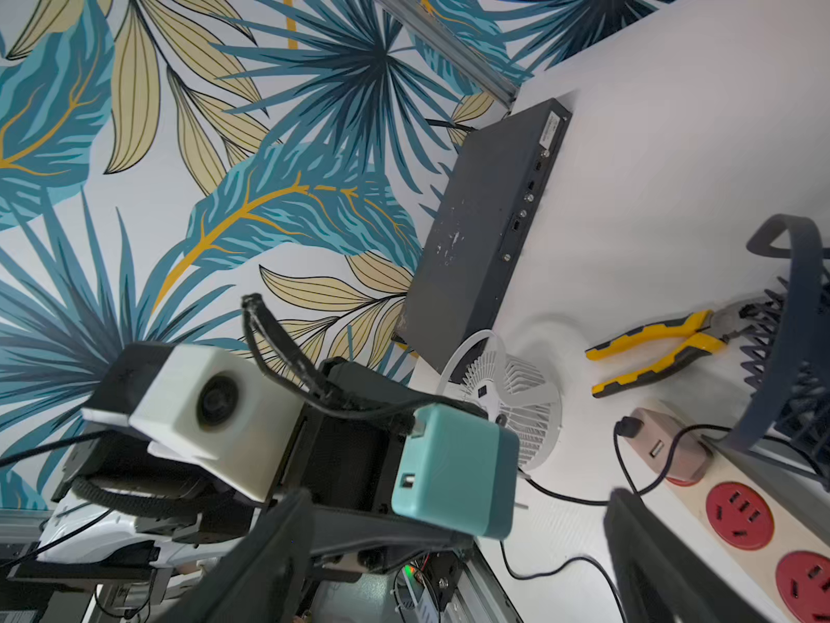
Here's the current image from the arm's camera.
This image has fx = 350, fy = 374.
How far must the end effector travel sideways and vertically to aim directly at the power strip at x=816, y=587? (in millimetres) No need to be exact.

199 to the right; 129 down

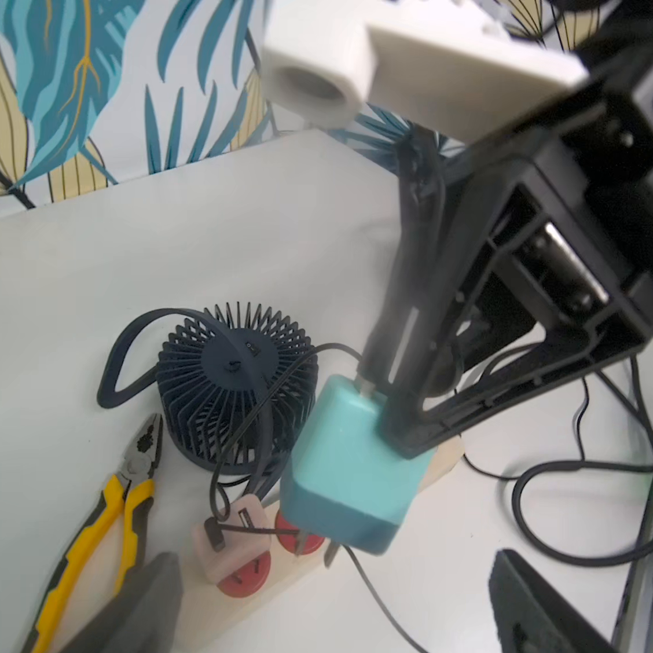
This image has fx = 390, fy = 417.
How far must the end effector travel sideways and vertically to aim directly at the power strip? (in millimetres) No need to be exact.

72 to the left; 152 down

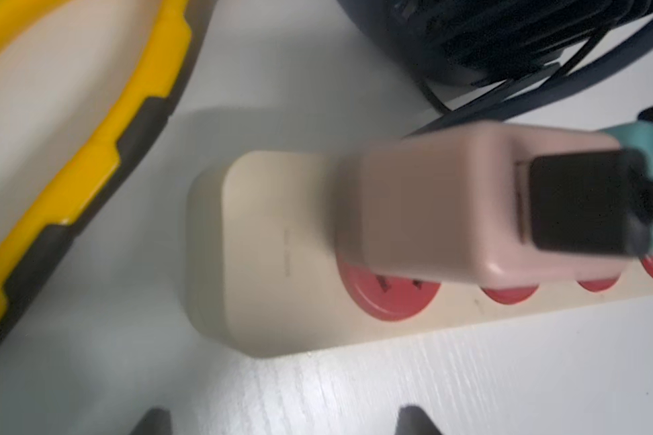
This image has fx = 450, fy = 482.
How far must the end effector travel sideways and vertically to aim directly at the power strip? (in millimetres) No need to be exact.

2 to the left; 16 up

